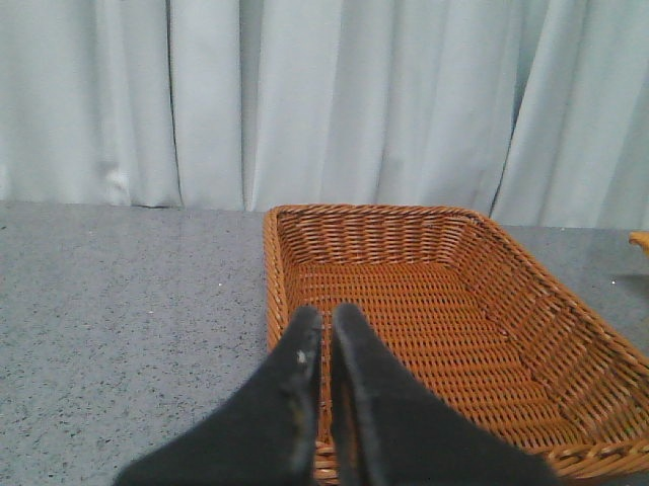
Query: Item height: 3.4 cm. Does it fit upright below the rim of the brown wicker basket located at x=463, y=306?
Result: yes
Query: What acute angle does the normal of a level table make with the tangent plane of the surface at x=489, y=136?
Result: roughly 2 degrees
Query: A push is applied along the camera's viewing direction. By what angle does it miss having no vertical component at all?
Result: roughly 25 degrees
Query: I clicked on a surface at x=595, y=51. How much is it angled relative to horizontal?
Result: roughly 86 degrees
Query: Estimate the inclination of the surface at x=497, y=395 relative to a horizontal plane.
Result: roughly 3 degrees
